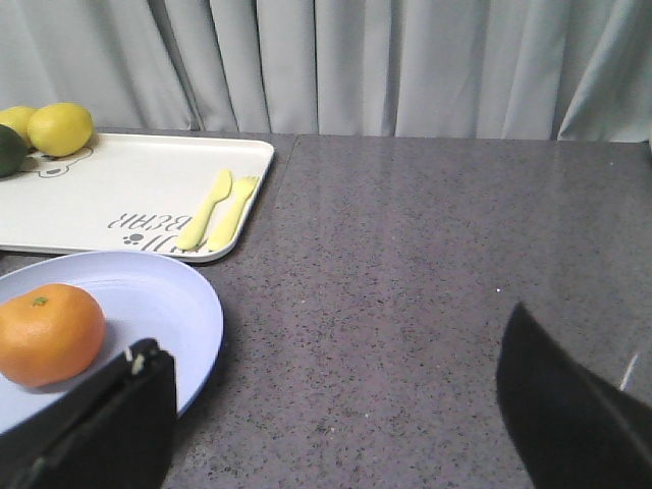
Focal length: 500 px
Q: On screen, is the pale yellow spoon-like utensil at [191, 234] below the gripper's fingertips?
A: No.
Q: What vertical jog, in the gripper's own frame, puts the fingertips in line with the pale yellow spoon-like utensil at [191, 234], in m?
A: Down by 0.111 m.
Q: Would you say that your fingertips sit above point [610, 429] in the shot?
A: Yes.
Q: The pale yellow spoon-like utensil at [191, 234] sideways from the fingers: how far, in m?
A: Left by 0.140 m.
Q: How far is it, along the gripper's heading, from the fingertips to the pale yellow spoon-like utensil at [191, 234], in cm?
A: Around 38.0 cm.
